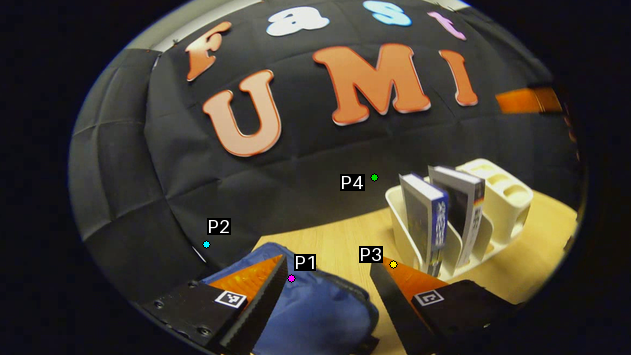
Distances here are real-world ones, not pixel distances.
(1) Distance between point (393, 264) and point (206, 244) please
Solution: Approx. 0.830 metres
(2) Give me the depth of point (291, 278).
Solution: Approx. 0.356 metres
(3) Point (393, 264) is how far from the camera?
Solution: Approx. 0.112 metres
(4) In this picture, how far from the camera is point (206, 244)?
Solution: Approx. 0.639 metres
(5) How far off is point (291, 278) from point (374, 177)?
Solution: Approx. 0.486 metres
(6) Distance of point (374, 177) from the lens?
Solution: Approx. 0.630 metres
